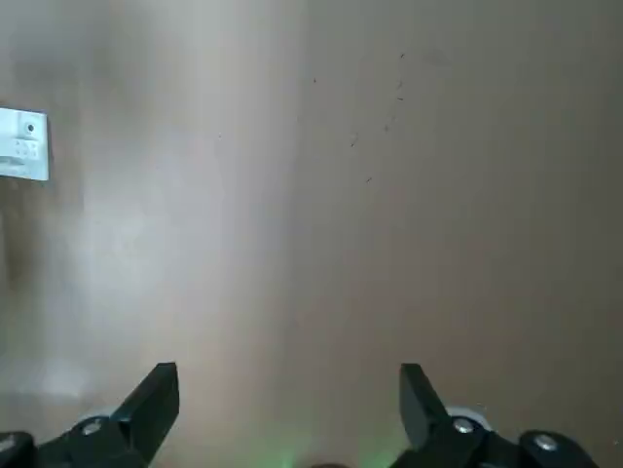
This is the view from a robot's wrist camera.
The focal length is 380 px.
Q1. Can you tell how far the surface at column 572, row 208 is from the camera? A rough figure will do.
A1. 54 centimeters

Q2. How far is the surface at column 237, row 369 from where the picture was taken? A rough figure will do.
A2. 63 centimeters

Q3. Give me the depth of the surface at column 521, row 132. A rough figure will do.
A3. 52 centimeters

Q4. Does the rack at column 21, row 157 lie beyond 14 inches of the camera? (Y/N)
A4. Y

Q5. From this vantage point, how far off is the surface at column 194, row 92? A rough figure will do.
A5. 54 centimeters

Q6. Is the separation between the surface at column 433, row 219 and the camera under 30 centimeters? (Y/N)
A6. N

